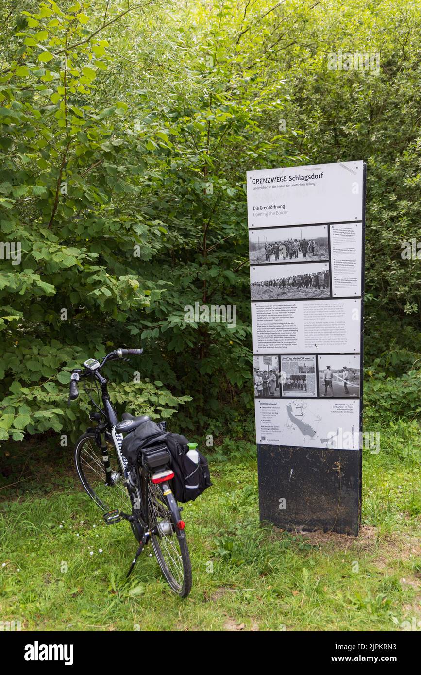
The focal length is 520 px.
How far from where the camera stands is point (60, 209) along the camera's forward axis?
4242mm

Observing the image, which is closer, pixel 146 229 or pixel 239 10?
pixel 146 229

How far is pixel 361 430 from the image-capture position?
150 inches

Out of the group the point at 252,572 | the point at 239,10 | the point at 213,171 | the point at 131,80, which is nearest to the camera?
the point at 252,572

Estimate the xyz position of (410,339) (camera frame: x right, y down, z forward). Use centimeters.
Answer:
(323, 4, 840)

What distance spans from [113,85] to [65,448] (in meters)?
3.73

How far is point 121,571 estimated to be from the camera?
345cm

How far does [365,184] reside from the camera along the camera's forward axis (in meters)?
3.67

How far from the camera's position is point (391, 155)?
27.4 ft

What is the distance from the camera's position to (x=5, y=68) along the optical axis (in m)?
4.08

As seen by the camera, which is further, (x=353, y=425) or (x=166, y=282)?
(x=166, y=282)

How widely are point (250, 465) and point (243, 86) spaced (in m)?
4.25

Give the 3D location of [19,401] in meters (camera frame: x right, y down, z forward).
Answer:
(-1.44, 0.48, 3.91)

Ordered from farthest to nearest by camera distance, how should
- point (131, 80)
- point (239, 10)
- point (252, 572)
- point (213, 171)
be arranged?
point (239, 10) > point (213, 171) > point (131, 80) > point (252, 572)

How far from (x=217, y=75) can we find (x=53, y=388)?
375 centimetres

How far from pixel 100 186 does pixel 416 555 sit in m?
3.80

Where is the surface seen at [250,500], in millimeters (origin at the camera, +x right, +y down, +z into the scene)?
(359, 1457, 4625)

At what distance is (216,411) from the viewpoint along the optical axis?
6.64 meters

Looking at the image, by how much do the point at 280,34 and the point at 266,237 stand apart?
256 inches

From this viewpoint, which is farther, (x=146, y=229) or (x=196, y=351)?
(x=196, y=351)

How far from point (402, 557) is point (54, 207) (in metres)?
3.75

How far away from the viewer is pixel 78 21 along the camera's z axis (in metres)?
3.96

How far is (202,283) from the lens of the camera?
6.13 metres
